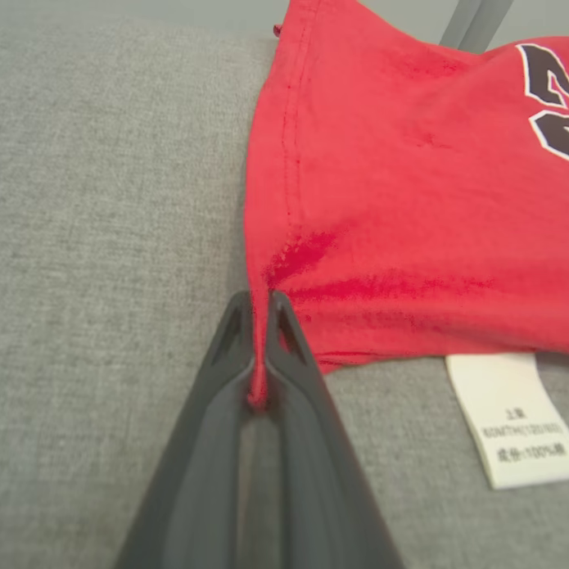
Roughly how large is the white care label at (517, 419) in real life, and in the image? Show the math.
Physical size ≈ 3.2 cm
Endpoints: (493, 354), (542, 484)
Size in the image = √((542 − 493)² + (484 − 354)²) = 139 px
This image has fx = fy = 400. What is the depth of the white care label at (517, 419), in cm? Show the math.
Depth = focal length × physical size / size in the image = 400 × 3.2 / 139 = 9.2 cm
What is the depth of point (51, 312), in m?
0.096
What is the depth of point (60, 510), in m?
0.072
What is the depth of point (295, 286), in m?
0.108
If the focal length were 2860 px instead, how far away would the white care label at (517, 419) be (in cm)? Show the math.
Depth = focal length × physical size / size in the image = 2860 × 3.2 / 139 = 65.8 cm
